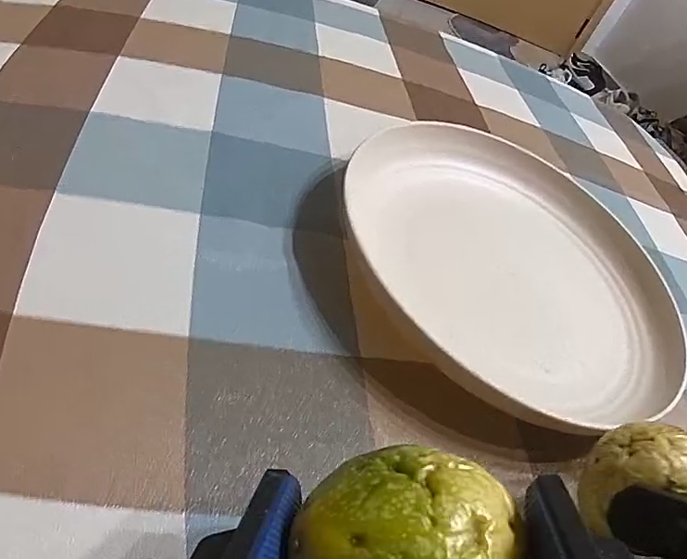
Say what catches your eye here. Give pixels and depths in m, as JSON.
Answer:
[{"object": "tablecloth", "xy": [76, 275], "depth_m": 0.195}]

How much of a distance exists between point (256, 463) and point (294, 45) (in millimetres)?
311

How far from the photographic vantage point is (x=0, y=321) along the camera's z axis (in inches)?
6.72

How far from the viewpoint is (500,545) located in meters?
0.095

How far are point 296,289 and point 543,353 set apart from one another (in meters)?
0.117

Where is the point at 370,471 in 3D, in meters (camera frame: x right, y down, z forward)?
(0.005, 0.037, 0.107)

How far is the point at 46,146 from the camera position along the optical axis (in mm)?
233

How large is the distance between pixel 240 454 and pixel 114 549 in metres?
0.051

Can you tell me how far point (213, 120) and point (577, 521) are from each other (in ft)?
0.851

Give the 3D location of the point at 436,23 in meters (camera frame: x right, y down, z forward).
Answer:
(0.335, -1.006, 2.055)

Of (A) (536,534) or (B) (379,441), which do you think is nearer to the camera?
(A) (536,534)

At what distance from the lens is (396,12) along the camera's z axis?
2013mm

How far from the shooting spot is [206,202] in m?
0.245

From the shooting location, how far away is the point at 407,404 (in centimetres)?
20.9

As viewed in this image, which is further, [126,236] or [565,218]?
[565,218]

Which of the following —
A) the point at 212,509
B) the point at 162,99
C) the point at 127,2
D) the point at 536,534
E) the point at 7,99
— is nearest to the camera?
the point at 536,534

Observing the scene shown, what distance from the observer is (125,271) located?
0.671ft

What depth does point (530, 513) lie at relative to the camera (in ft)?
0.350
